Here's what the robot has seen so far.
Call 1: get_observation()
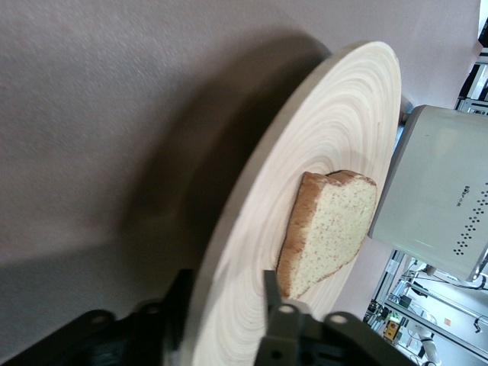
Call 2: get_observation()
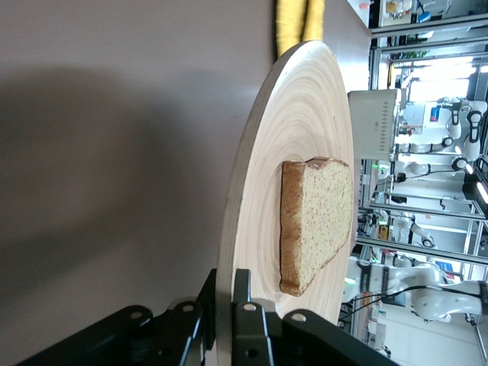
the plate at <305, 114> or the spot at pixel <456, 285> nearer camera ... plate at <305, 114>
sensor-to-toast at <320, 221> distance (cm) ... 27.8
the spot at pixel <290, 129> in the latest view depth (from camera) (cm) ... 24.1
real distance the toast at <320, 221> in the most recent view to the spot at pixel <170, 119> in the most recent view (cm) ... 17.9
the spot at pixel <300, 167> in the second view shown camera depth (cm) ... 24.0
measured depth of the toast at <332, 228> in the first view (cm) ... 25.5
